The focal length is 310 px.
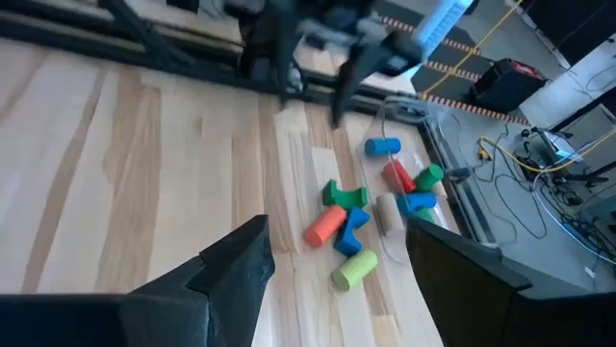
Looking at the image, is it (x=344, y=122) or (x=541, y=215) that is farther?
(x=541, y=215)

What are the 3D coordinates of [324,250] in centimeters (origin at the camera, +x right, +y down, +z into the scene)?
(1.6, 10.2, 42.9)

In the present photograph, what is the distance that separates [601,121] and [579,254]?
1395mm

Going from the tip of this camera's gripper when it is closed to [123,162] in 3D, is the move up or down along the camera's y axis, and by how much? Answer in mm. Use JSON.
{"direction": "up", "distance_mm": 34}

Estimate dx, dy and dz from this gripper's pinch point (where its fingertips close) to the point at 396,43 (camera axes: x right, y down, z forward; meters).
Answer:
(0.062, -0.134, 0.164)

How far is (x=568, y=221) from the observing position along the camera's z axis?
8.040ft

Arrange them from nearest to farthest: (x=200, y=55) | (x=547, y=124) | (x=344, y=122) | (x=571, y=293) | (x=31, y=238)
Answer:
(x=571, y=293) < (x=31, y=238) < (x=200, y=55) < (x=344, y=122) < (x=547, y=124)

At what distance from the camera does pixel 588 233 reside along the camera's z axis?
246.3cm

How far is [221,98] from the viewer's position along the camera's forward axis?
0.50 meters

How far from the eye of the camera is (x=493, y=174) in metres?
2.37

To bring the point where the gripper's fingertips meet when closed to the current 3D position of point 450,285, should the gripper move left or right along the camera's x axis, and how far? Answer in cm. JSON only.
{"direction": "right", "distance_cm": 2.4}

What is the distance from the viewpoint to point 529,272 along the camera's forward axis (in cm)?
6.6

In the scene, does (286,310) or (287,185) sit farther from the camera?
(287,185)

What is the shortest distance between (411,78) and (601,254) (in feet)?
6.49

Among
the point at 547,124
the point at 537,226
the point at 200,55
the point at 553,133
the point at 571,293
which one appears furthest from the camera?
the point at 547,124

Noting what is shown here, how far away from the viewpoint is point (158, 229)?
1.163ft

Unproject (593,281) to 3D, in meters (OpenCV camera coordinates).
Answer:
(1.916, 0.728, 2.119)

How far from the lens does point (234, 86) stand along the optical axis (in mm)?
527

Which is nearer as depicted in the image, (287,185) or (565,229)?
(287,185)

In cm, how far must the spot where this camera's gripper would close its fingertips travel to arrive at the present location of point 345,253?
33.5

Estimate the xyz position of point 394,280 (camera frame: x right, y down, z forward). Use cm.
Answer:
(11.5, 14.9, 44.6)

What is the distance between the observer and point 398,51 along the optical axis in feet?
0.91

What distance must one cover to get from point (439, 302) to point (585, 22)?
18.012 ft

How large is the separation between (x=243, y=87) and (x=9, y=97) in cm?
29.8

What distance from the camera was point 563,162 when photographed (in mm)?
2677

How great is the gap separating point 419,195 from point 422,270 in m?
0.45

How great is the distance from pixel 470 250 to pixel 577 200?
3399 mm
